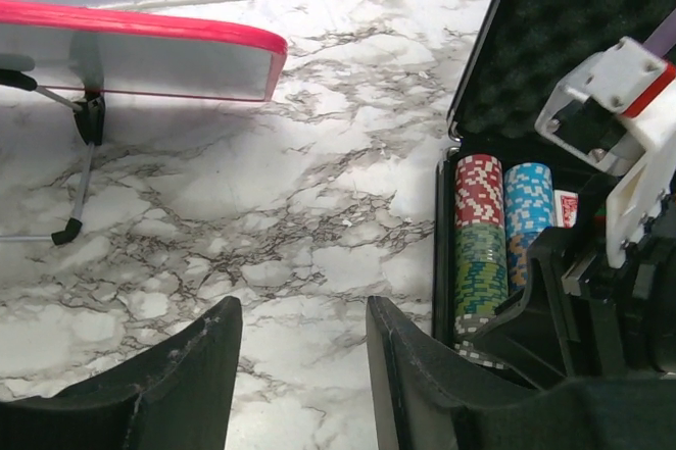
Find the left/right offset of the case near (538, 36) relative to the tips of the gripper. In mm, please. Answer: 165 right
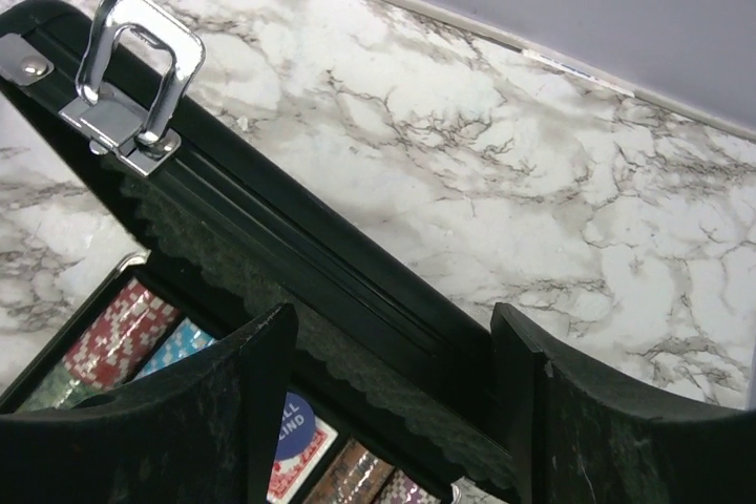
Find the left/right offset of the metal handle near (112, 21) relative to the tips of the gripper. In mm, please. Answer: 67 left
